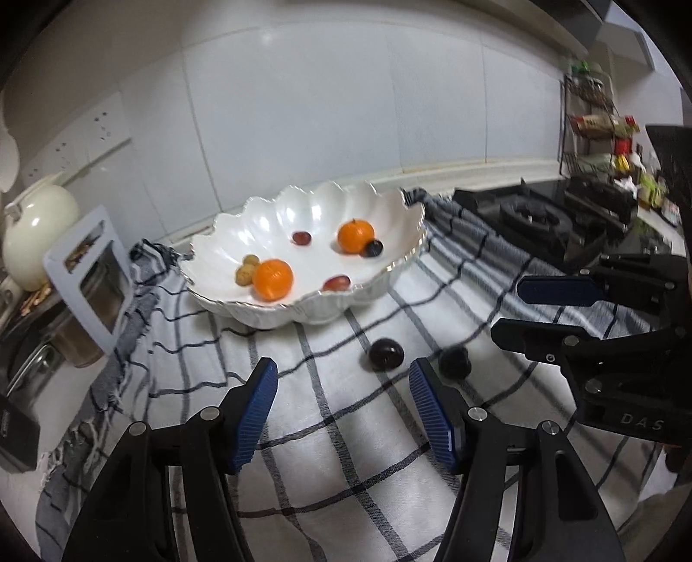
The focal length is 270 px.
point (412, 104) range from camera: 15.2 in.
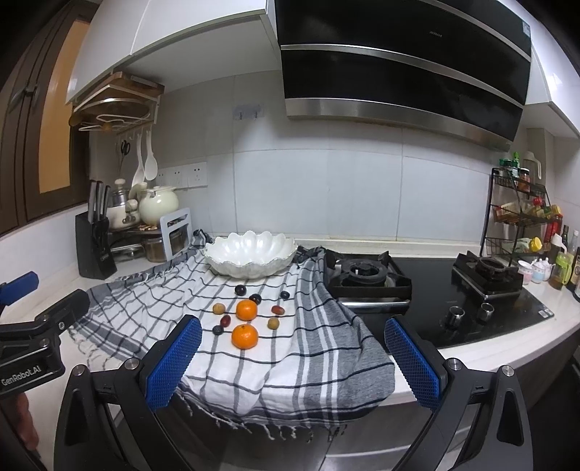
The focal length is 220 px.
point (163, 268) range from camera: 24.2 in.
